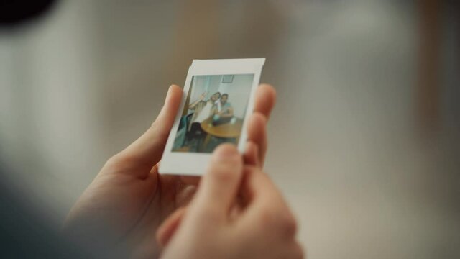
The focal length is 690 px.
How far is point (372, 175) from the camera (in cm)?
63.9
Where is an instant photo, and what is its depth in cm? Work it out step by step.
Location: (211, 113)
Edge pixels: (174, 173), (244, 60)
Size in pixels = √((244 − 174)² + (173 − 60)²) = 133 px
Real size ≈ 9.2 cm
Distance from the camera = focal length × real size / size in pixels = 690 × 9.2 / 133 = 47.7 cm
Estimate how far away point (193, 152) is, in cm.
46.1
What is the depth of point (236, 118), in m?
0.464
